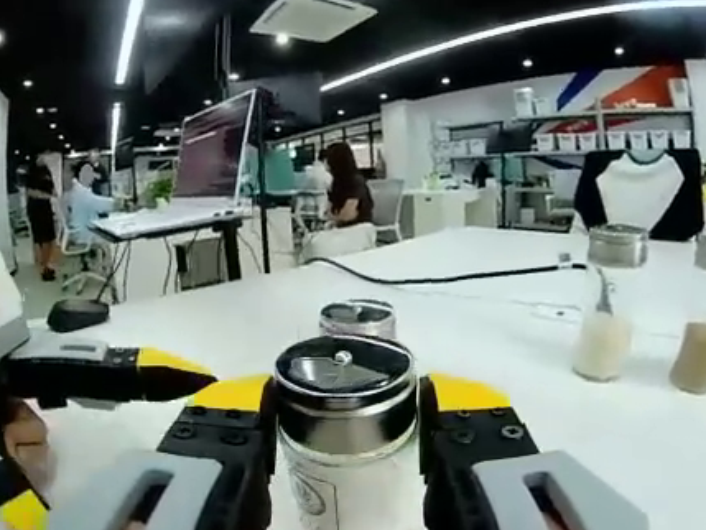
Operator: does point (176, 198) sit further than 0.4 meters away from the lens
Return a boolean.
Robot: True
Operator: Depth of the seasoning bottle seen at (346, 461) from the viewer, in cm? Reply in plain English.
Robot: The range from the camera to the seasoning bottle seen at (346, 461) is 9.5 centimeters.
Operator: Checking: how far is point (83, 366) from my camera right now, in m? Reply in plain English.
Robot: Relative to the camera, point (83, 366) sits at a depth of 0.145 meters.
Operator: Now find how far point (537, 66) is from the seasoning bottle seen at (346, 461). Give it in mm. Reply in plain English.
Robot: The Euclidean distance from the seasoning bottle seen at (346, 461) to point (537, 66) measures 5809 millimeters.
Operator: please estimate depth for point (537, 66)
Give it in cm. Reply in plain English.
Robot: The estimated depth of point (537, 66) from the camera is 414.2 centimeters.
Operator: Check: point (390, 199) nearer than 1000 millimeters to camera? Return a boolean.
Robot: False
